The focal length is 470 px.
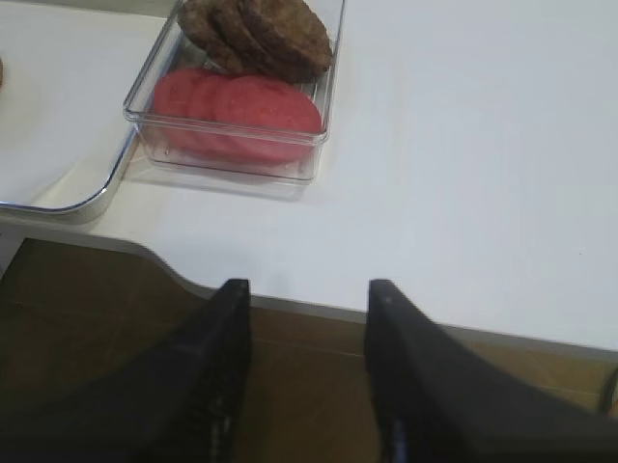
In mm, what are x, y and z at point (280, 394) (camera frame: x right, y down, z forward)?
(-71, 404, 1072)

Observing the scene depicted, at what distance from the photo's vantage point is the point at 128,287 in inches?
46.79

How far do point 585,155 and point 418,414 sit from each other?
370 millimetres

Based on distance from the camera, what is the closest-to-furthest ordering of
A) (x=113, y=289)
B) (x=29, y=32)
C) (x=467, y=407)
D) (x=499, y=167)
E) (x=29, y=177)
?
1. (x=467, y=407)
2. (x=29, y=177)
3. (x=499, y=167)
4. (x=29, y=32)
5. (x=113, y=289)

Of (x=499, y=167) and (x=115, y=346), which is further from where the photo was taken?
(x=115, y=346)

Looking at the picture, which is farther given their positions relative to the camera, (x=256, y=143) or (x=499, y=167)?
(x=499, y=167)

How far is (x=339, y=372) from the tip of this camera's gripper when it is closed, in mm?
1047

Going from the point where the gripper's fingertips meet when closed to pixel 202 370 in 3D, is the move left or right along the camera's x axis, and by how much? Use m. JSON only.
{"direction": "left", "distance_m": 0.017}

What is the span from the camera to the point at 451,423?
2.28 inches

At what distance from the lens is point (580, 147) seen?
380 millimetres

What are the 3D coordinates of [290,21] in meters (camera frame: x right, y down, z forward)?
(-0.017, -0.158, 0.383)

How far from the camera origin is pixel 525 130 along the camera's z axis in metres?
0.388

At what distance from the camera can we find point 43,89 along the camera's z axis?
14.94 inches

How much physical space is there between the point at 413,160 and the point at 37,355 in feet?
3.510

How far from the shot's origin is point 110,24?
0.435 m

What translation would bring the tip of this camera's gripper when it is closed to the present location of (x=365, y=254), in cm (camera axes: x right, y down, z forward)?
(3.6, -0.8, 19.1)

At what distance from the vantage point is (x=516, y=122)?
39.3 centimetres

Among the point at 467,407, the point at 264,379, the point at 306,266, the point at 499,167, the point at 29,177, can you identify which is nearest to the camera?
the point at 467,407

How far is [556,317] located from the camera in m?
0.292

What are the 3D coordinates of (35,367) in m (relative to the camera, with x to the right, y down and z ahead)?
(-0.621, 0.338, 1.067)

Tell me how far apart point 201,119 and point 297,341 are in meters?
0.921

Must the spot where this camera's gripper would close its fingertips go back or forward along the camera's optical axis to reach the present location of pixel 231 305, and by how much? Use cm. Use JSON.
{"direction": "back", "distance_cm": 2.1}

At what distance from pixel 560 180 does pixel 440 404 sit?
0.345 m

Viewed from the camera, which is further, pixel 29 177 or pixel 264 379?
pixel 264 379

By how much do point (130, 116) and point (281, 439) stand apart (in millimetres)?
902

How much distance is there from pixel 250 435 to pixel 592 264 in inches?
34.93

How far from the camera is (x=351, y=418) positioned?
1.056 metres
